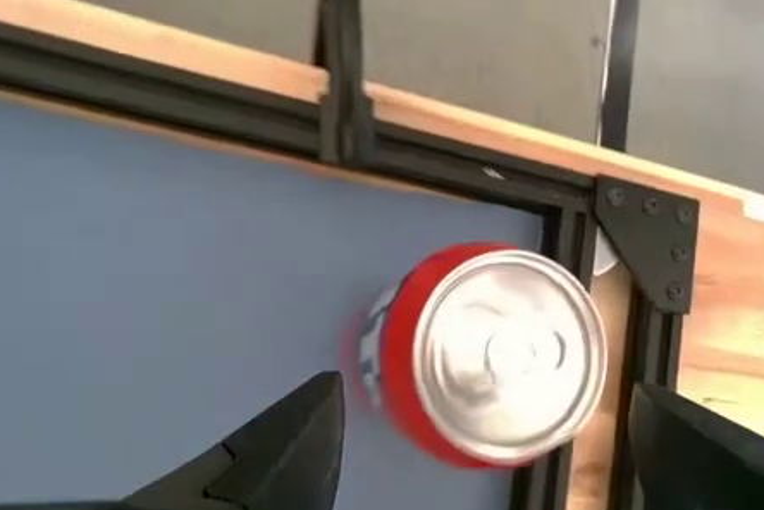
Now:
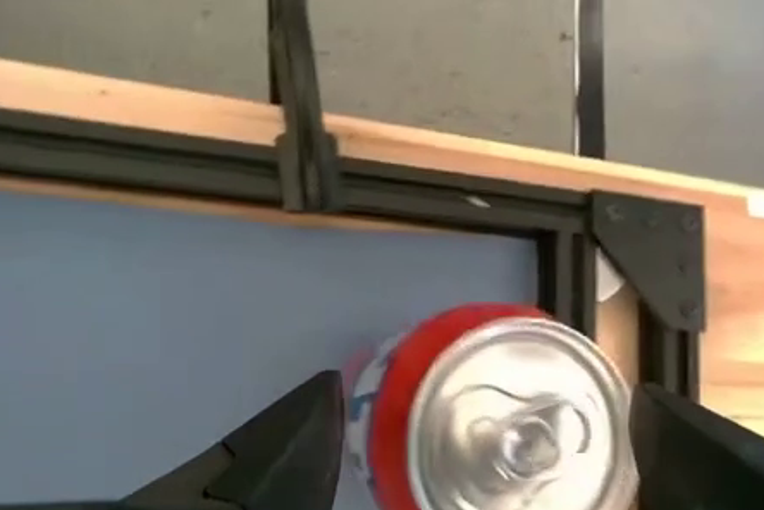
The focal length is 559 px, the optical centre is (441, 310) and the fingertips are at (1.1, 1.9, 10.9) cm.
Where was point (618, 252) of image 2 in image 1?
[616, 233]
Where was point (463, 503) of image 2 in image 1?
[459, 402]
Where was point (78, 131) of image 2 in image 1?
[137, 69]
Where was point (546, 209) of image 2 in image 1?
[555, 187]
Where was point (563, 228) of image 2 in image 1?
[568, 206]
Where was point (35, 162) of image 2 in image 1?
[97, 93]
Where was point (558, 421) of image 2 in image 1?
[539, 344]
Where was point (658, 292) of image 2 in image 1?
[648, 273]
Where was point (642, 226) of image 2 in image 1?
[641, 212]
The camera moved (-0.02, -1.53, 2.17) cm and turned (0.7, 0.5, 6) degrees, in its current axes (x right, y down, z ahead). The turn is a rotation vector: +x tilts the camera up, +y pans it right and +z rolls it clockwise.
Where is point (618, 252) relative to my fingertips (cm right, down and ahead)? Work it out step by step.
In image 1: (616, 233)
Lens distortion: small
Corrected for the turn = (616, 233) rotated by (-0.7, -0.5, -6) degrees = (602, 223)
Parallax in y = 223 - 252 = -29 px
Pixels from centre = 223 - 310 = -87 px
Depth = (focal length * move down - pixels from centre * move ahead) / parallax = (559 * (-1.53) - (-87) * 2.17) / (-29) = (-855.27 - (-188.79)) / (-29) = -666.48 / (-29) = 23.0 cm
Right of the camera = (x - centre x) * depth / focal length = (618 - 441) * 23.0 / 559 = 7.3 cm
Down from the camera = (y - centre y) * depth / focal length = (252 - 310) * 23.0 / 559 = -2.4 cm
Offset = (right, down, depth) - fingertips = (7.3, -2.4, 23.0) - (1.1, 1.9, 10.9) = (6.2, -4.3, 12.1) cm
Between the fingers? no
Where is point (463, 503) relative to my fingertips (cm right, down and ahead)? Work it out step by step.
In image 1: (459, 402)
Lens distortion: small
Corrected for the turn = (459, 402) rotated by (-0.7, -0.5, -6) degrees = (464, 407)
Parallax in y = 407 - 503 = -96 px
Pixels from centre = 407 - 310 = 97 px
Depth = (focal length * move down - pixels from centre * move ahead) / parallax = (559 * (-1.53) - 97 * 2.17) / (-96) = (-855.27 - 210.49) / (-96) = -1065.76 / (-96) = 11.1 cm
Right of the camera = (x - centre x) * depth / focal length = (463 - 441) * 11.1 / 559 = 0.4 cm
Down from the camera = (y - centre y) * depth / focal length = (503 - 310) * 11.1 / 559 = 3.8 cm
Offset = (right, down, depth) - fingertips = (0.4, 3.8, 11.1) - (1.1, 1.9, 10.9) = (-0.7, 1.9, 0.2) cm
Between the fingers? no
